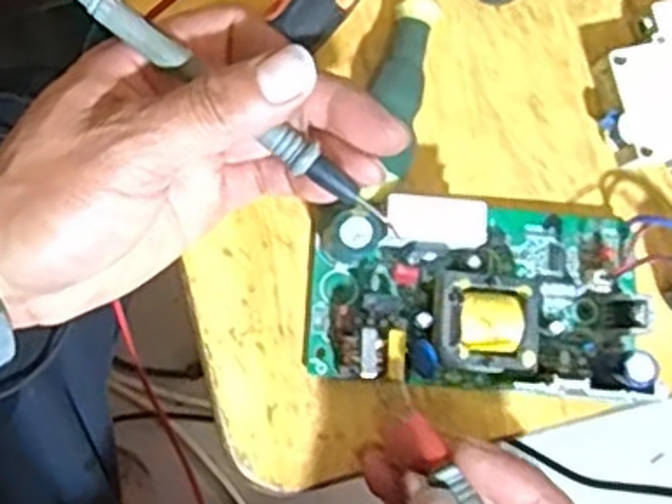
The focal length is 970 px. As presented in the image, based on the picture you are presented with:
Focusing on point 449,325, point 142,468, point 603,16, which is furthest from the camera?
point 142,468

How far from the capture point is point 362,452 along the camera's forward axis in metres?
0.373

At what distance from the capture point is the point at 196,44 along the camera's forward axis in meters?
0.322

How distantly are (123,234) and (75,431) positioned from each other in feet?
0.721

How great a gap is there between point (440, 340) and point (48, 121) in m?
0.160

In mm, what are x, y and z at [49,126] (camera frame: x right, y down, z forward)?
(-92, -40, 301)

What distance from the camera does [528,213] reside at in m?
0.393

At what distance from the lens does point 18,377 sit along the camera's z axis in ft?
1.573

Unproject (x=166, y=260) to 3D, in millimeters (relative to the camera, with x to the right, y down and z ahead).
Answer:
(-64, 3, 361)

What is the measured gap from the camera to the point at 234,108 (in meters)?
0.299

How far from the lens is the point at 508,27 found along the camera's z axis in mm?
408

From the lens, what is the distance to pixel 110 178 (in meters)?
0.296

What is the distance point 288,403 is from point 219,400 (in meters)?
0.026

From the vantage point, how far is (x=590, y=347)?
1.263ft

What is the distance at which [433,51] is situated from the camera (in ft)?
1.302

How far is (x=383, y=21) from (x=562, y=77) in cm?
7.7

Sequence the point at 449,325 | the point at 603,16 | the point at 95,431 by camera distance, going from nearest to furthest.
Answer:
the point at 449,325
the point at 603,16
the point at 95,431

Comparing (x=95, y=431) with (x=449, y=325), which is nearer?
(x=449, y=325)

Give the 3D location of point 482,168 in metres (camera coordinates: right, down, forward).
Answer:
(0.057, -0.034, 0.399)

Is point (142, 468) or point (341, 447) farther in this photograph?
point (142, 468)

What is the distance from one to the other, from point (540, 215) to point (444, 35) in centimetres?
8.1

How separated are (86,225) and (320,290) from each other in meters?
0.107

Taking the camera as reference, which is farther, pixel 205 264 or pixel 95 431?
pixel 95 431
